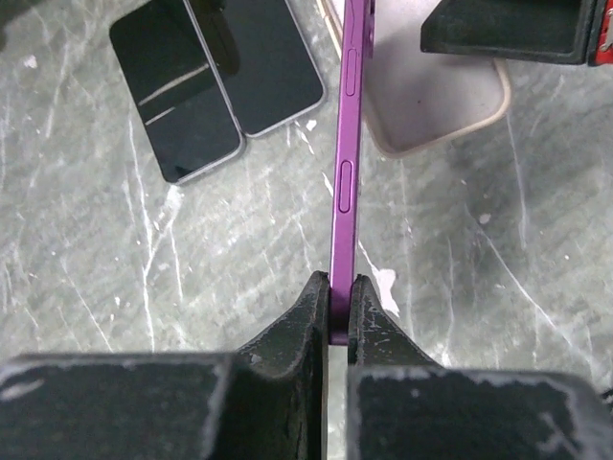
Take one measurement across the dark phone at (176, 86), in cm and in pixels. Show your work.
True size ≈ 6.8 cm
Edges: (135, 104), (213, 71)
Apparent size = √((213 − 135)² + (104 − 71)²) = 85 px
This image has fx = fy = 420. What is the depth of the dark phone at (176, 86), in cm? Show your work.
Depth = focal length × true size / apparent size = 420 × 6.8 / 85 = 33.6 cm
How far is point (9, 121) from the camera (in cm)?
35.1
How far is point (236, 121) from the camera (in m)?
0.31
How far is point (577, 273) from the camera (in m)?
0.27
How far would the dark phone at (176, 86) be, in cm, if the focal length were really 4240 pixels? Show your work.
Depth = focal length × true size / apparent size = 4240 × 6.8 / 85 = 339.2 cm
